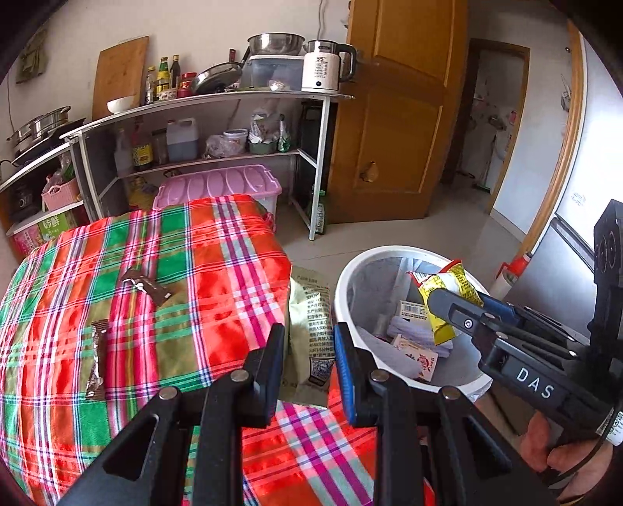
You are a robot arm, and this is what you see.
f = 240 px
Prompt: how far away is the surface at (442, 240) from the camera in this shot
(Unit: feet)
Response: 4.5 ft.

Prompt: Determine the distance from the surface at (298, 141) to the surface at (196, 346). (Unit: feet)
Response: 4.0 ft.

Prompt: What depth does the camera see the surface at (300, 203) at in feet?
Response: 4.4 ft.

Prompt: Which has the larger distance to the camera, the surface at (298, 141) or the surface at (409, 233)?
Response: The surface at (409, 233).

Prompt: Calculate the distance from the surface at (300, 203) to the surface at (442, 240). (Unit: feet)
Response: 3.1 ft.

